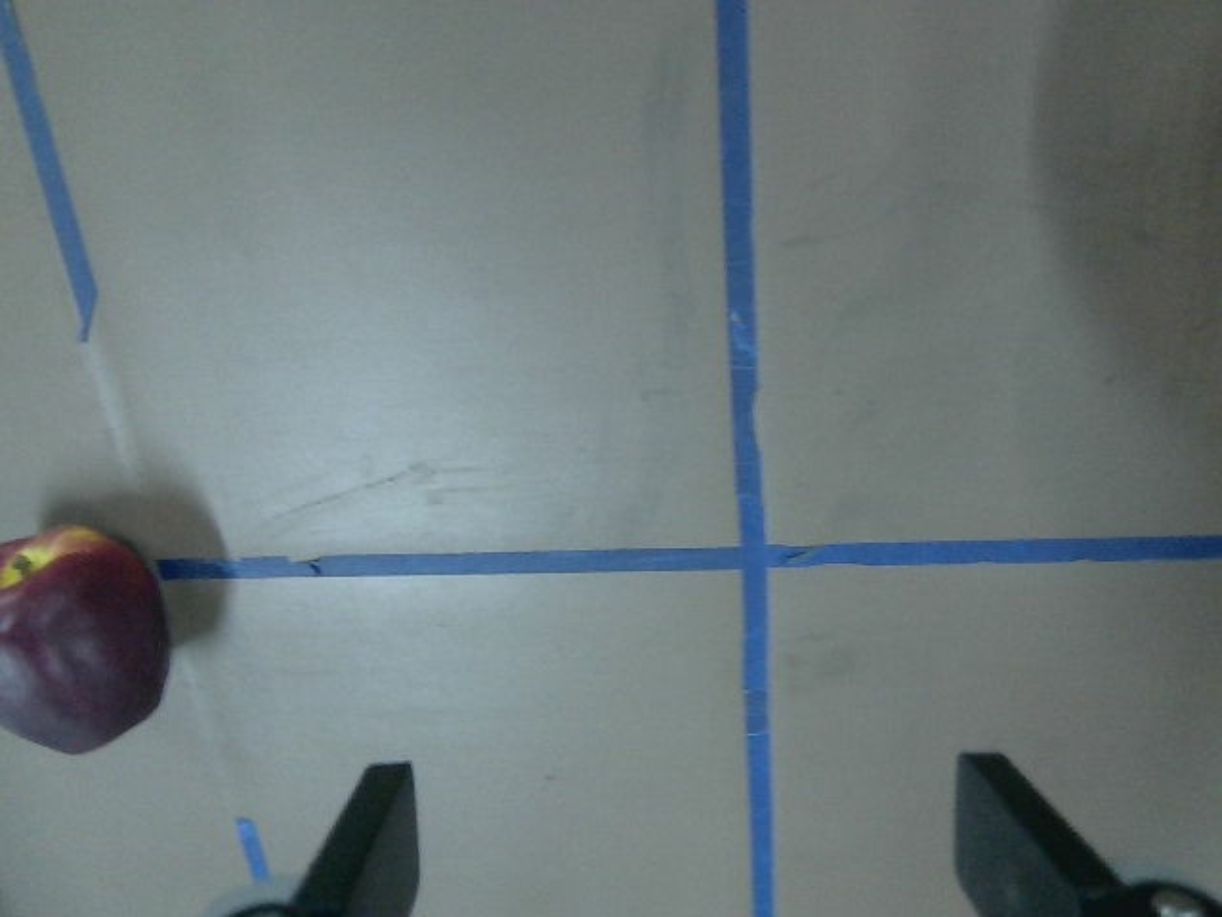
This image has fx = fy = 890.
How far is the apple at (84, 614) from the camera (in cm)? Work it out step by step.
Actual size ≈ 8.6 cm
Edge pixels: (84, 526), (84, 751)
Size in the image = 751 − 526 = 225 px
Distance from the camera = focal length × actual size / size in the image = 890 × 8.6 / 225 = 34.0 cm
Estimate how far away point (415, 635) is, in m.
0.374
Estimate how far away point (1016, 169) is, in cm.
28.1
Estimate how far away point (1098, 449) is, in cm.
31.3
